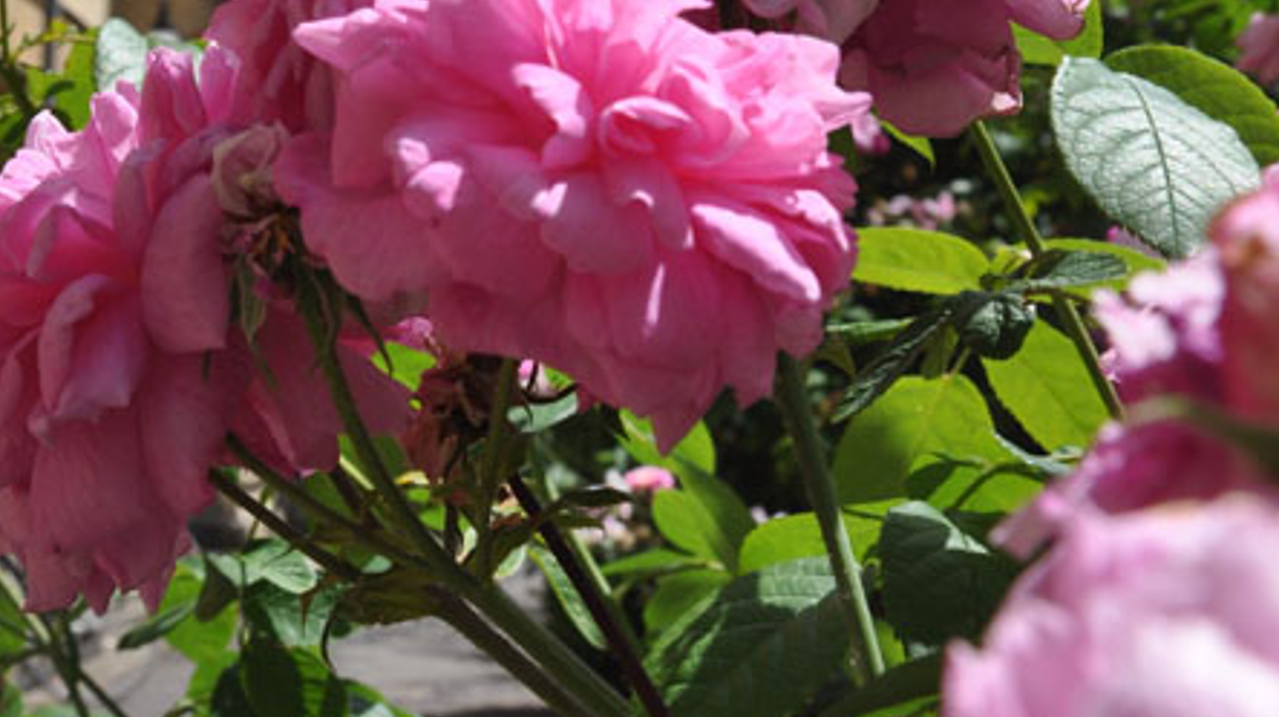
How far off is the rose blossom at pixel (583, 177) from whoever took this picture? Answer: As far as I can tell, the rose blossom at pixel (583, 177) is 388 millimetres from the camera.
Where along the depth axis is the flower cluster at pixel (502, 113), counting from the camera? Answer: The range from the camera to the flower cluster at pixel (502, 113) is 390 millimetres.
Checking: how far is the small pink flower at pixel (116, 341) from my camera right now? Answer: The distance from the camera to the small pink flower at pixel (116, 341) is 399 millimetres.
